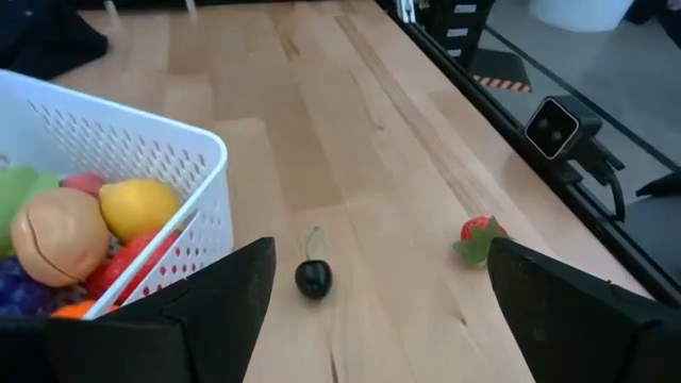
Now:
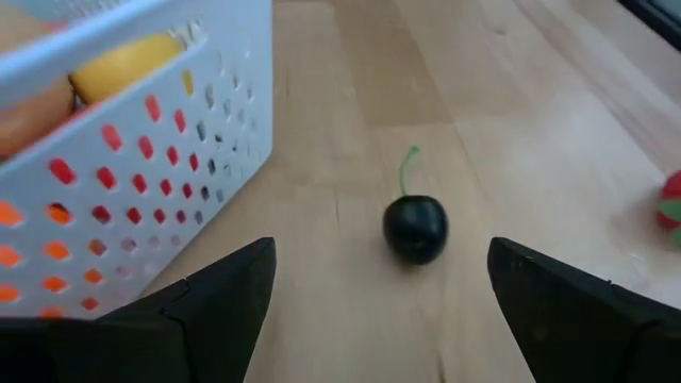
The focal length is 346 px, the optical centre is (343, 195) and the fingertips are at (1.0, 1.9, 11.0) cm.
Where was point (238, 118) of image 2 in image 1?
[215, 237]
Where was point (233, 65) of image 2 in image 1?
[210, 215]
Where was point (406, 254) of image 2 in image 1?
[308, 295]
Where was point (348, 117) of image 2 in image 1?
[275, 207]
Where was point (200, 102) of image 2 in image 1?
[196, 239]
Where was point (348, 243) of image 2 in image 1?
[276, 291]
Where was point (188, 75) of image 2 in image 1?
[191, 231]
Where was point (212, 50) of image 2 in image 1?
[201, 214]
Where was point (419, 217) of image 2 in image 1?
[314, 273]
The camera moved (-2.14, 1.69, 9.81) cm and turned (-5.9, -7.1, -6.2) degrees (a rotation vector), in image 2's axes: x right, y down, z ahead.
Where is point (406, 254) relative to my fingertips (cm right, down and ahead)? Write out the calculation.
In image 1: (308, 295)
Lens distortion: small
With the camera's turn undone = (308, 295) rotated by (5.9, 7.1, 6.2) degrees = (343, 255)
Shift in x = 343 − 406 = -63 px
Pixels from centre = 343 − 343 = 0 px
Depth = (focal length × move right − pixels from centre × move ahead) ÷ shift = (346 × (-2.14) − 0 × 9.81) ÷ (-63) = (-740.44 − 0) ÷ (-63) = -740.44 ÷ (-63) = 11.8 cm
Right of the camera = (x − centre x) × depth ÷ focal length = (406 − 343) × 11.8 ÷ 346 = 2.1 cm
Down from the camera = (y − centre y) × depth ÷ focal length = (254 − 195) × 11.8 ÷ 346 = 2.0 cm
Offset = (right, down, depth) − fingertips = (2.1, 2.0, 11.8) − (1.0, 1.9, 11.0) = (1.1, 0.1, 0.8) cm
Between the fingers? maybe
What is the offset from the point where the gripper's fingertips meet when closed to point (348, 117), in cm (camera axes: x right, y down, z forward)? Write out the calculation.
In image 1: (275, 207)
Lens distortion: small
With the camera's turn undone = (275, 207) rotated by (5.9, 7.1, 6.2) degrees = (320, 166)
Shift in y = 166 − 117 = 49 px
Pixels from centre = 166 − 195 = -29 px
Depth = (focal length × move down − pixels from centre × move ahead) ÷ shift = (346 × 1.69 − (-29) × 9.81) ÷ 49 = (584.74 − (-284.49)) ÷ 49 = 869.23 ÷ 49 = 17.7 cm
Right of the camera = (x − centre x) × depth ÷ focal length = (348 − 343) × 17.7 ÷ 346 = 0.3 cm
Down from the camera = (y − centre y) × depth ÷ focal length = (117 − 195) × 17.7 ÷ 346 = -4.0 cm
Offset = (right, down, depth) − fingertips = (0.3, -4.0, 17.7) − (1.0, 1.9, 11.0) = (-0.7, -5.9, 6.7) cm
Between the fingers? no
